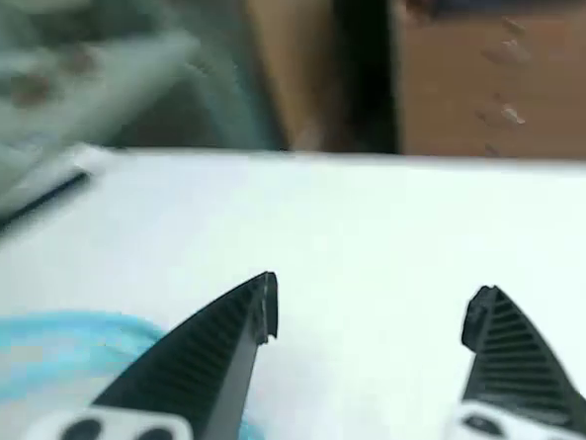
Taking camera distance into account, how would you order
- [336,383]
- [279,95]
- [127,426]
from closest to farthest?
1. [127,426]
2. [336,383]
3. [279,95]

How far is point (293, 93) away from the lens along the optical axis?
1.271 meters

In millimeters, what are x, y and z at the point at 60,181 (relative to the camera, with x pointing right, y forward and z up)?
(-339, 664, 56)

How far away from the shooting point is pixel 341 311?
0.371m

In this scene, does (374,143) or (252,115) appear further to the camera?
(374,143)

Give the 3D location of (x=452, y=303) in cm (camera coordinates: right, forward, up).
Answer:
(12.6, 35.1, -6.6)

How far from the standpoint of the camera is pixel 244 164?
0.578m

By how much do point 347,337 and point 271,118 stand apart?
98.0 centimetres

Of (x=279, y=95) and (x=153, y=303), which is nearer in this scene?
(x=153, y=303)

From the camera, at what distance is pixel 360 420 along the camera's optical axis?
0.992 feet

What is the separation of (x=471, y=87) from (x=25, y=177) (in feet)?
3.332

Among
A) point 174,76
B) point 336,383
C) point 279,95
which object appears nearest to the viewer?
point 336,383

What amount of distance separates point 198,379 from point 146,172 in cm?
57.4

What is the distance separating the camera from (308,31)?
129.1 centimetres

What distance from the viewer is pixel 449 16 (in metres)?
1.042

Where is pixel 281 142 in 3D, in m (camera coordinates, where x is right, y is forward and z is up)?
(-0.035, 1.315, 0.228)

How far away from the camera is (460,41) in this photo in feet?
3.515

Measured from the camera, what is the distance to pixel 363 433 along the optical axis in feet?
0.971

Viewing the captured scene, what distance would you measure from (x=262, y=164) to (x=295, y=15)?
815 mm

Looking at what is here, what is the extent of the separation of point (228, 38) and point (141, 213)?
0.661 metres

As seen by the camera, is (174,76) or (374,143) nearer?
(174,76)

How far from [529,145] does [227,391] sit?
1296mm

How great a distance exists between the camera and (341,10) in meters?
1.447
